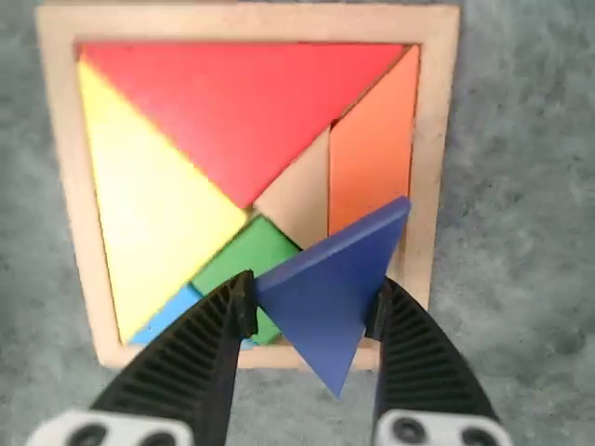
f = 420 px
Please tell me the depth of pixel (68, 373) as seen from the camera.
a: 17 centimeters
b: 8 centimeters
c: 12 centimeters
a

How far away does pixel (278, 99) sit from the point where this was shot?
a: 13 centimeters
b: 24 centimeters
c: 44 centimeters
d: 82 centimeters
a

How far off is pixel (539, 219) from whoever took this picture?
a: 8 centimeters
b: 15 centimeters
c: 47 centimeters
d: 27 centimeters
b

Let me know whether pixel (432, 341) is farther from the camera than 4 centimeters.
a: Yes
b: No
a

Estimate the camera's range to pixel (559, 70).
a: 6 centimeters
b: 4 centimeters
c: 9 centimeters
d: 13 centimeters
d

Estimate the camera's range to pixel (318, 379).
a: 17 centimeters
b: 7 centimeters
c: 27 centimeters
d: 11 centimeters
a

Let me know whether pixel (362, 143) is farther from the camera than 8 centimeters.
a: Yes
b: No
a

